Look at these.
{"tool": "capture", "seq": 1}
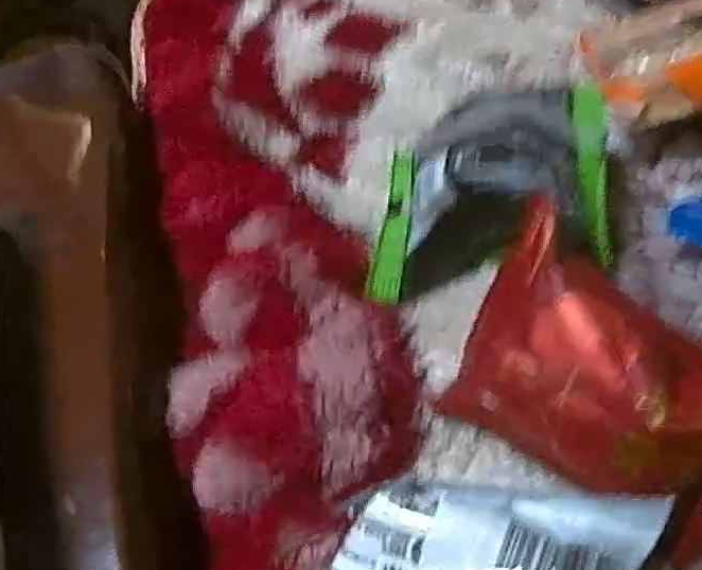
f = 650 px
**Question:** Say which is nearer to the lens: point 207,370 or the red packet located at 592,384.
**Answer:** The red packet located at 592,384

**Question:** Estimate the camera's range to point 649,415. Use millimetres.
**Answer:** 105 mm

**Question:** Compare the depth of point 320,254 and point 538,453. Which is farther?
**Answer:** Point 320,254

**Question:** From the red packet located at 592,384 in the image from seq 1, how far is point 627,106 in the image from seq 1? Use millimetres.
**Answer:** 97 mm

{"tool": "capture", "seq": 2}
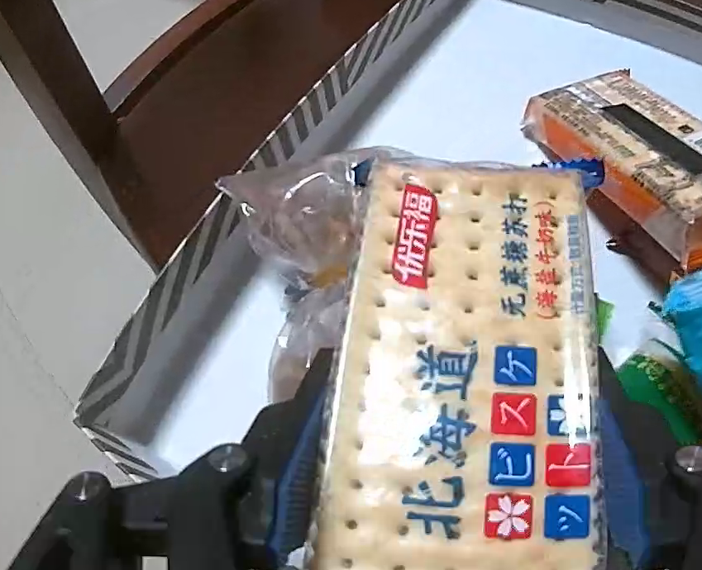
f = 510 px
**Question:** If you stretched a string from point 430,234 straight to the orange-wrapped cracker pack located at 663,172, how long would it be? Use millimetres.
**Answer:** 102 mm

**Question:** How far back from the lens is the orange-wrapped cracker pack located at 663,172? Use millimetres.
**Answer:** 152 mm

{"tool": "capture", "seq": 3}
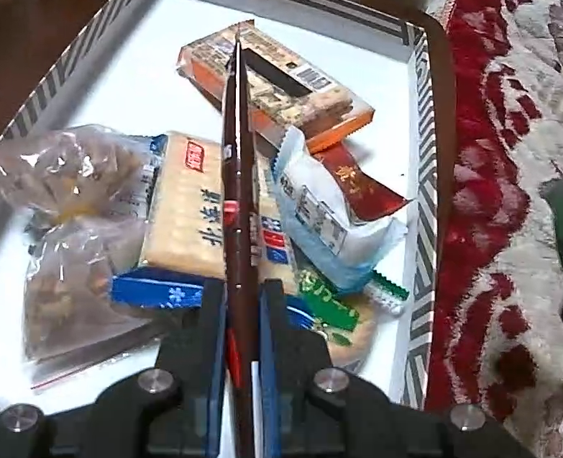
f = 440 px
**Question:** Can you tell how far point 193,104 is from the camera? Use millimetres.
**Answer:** 265 mm

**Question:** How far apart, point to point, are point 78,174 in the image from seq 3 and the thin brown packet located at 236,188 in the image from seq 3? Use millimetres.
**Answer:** 79 mm

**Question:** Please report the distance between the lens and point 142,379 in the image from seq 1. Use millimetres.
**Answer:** 161 mm

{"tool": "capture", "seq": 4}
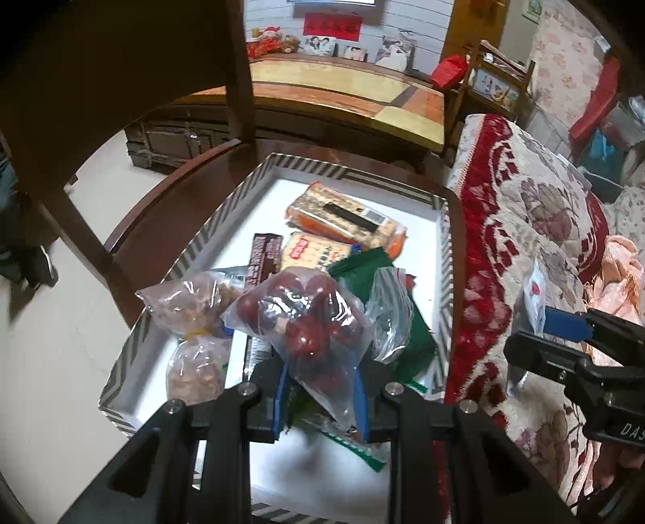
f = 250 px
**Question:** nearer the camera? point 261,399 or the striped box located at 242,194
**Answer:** Point 261,399

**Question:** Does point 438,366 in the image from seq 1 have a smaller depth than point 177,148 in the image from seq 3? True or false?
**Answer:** True

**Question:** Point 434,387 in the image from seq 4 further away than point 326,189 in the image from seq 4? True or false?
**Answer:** False

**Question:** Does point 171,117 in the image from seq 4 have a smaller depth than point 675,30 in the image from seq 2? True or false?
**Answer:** False

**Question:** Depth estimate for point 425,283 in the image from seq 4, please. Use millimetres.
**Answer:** 230 mm

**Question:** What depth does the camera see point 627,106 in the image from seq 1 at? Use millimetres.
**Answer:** 168 mm

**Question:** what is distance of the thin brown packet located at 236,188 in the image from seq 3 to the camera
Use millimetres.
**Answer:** 128 mm

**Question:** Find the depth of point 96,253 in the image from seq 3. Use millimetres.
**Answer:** 160 mm

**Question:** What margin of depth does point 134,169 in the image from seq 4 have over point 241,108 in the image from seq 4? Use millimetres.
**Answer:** 700 mm

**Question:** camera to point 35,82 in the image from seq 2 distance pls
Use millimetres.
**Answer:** 213 mm

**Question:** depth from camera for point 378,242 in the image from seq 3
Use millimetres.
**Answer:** 183 mm

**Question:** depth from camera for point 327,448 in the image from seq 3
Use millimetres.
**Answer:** 71 mm

